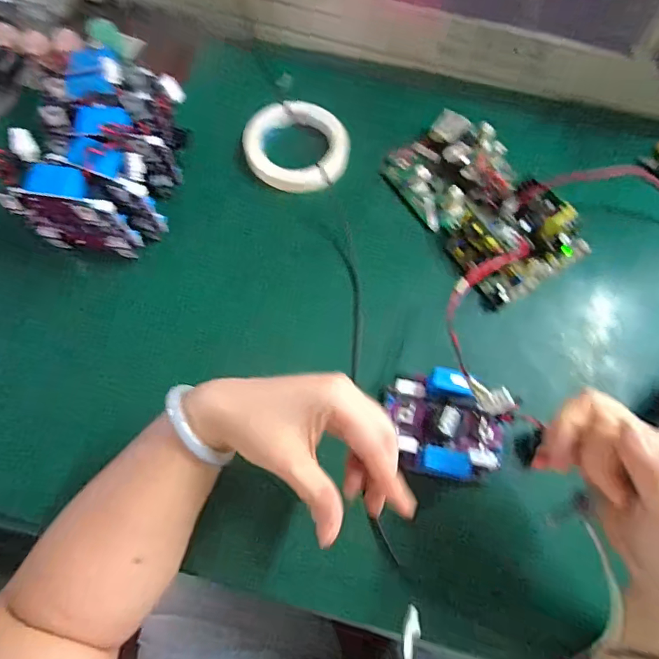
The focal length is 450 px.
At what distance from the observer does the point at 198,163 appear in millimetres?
577

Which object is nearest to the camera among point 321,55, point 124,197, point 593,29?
point 124,197

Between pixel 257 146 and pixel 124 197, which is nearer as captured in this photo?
pixel 124 197

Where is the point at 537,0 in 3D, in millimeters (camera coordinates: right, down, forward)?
(202, -319, 443)

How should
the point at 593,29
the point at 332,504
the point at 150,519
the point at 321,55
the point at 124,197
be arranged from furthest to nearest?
the point at 321,55
the point at 593,29
the point at 124,197
the point at 150,519
the point at 332,504

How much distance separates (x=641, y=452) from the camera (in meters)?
0.240

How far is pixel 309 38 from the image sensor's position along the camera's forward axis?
1.672 ft

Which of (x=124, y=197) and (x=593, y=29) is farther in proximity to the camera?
(x=593, y=29)

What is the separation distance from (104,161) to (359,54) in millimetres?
310

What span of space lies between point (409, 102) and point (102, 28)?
0.317 m

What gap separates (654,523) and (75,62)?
0.565 m

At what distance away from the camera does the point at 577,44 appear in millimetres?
457

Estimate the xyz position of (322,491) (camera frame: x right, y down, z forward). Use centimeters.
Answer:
(-0.4, 9.7, 26.7)

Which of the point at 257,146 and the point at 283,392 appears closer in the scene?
the point at 283,392

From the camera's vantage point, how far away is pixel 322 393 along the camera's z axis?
0.912ft

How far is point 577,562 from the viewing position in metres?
0.315

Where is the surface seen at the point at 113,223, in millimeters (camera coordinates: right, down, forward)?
(-181, -88, 384)

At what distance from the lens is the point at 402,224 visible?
46.7 cm

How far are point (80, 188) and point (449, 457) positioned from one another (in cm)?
37.3

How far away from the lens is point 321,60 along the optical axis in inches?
20.62

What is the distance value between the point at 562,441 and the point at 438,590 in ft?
0.522

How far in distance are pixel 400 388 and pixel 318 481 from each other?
5.49 inches

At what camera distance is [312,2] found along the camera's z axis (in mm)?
483
